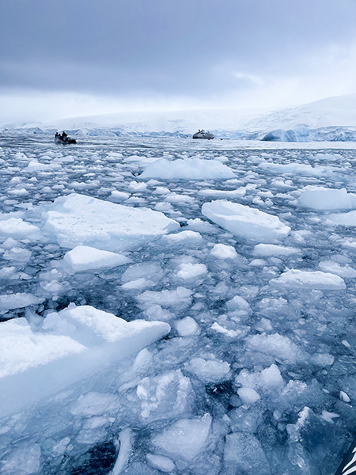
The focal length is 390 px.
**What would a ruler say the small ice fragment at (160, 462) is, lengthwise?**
The maximum extent of the small ice fragment at (160, 462) is roughly 0.19 m.

